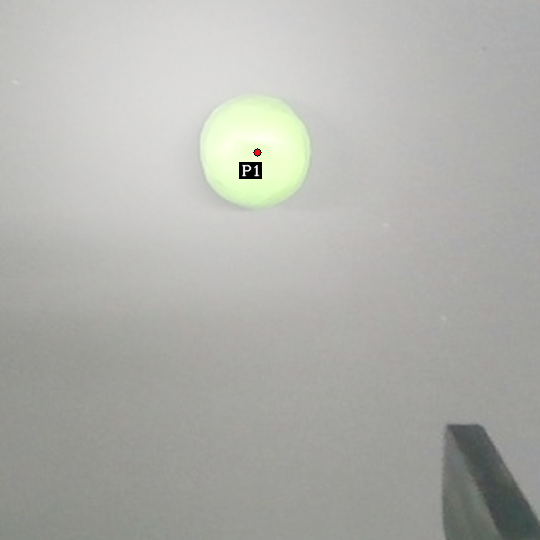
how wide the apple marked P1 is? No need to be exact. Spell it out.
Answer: seventy-six millimetres
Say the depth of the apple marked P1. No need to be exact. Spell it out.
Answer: five hundred thirteen millimetres
